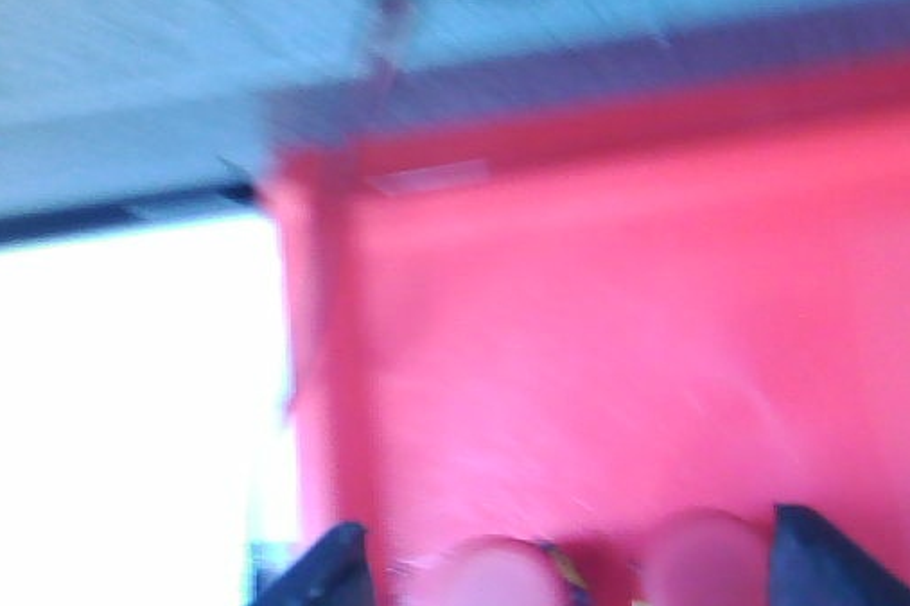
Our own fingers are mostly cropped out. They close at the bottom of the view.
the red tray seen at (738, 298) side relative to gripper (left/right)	Right
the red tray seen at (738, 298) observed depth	13 inches
